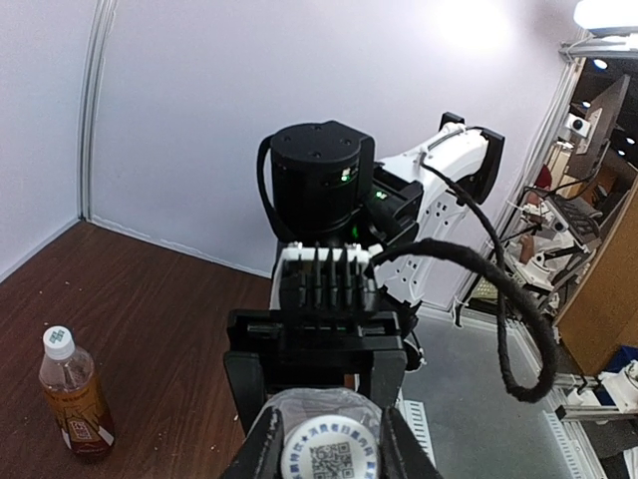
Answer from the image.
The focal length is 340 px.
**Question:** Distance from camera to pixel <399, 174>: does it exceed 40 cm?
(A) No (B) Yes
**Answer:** A

